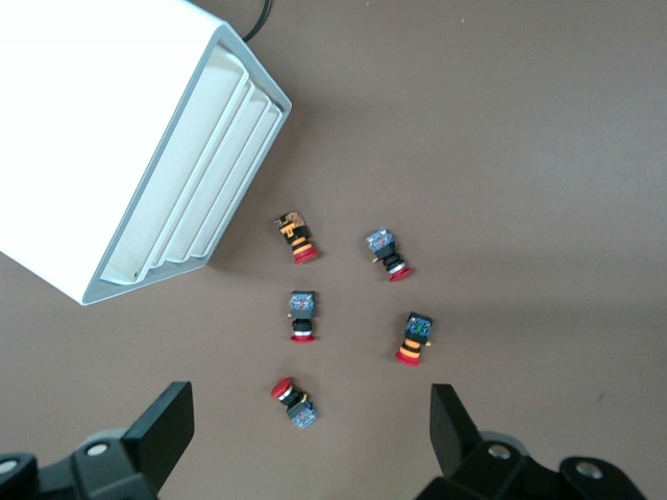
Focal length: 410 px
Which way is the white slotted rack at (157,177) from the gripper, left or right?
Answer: Left.
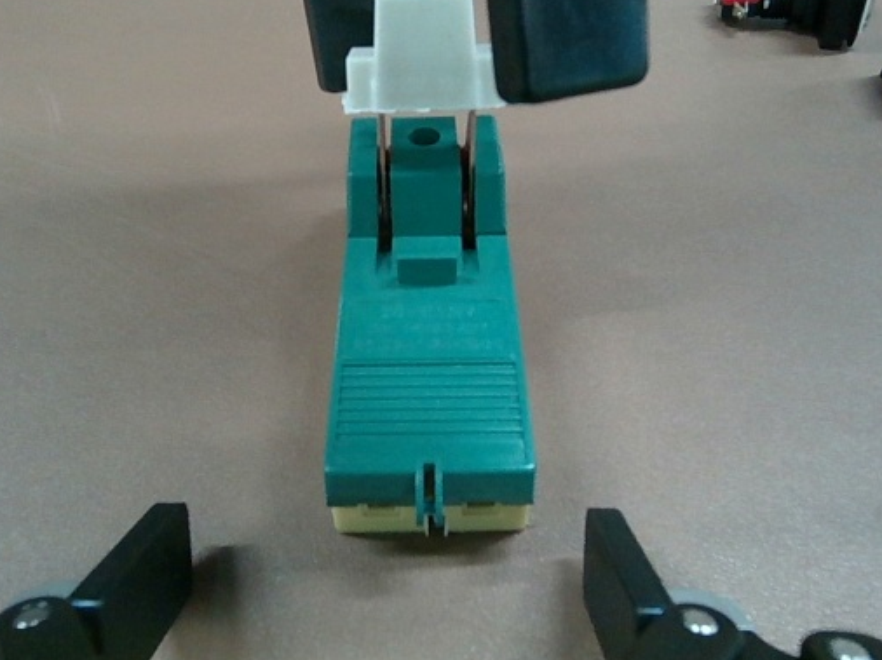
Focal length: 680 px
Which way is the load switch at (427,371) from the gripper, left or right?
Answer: Right.
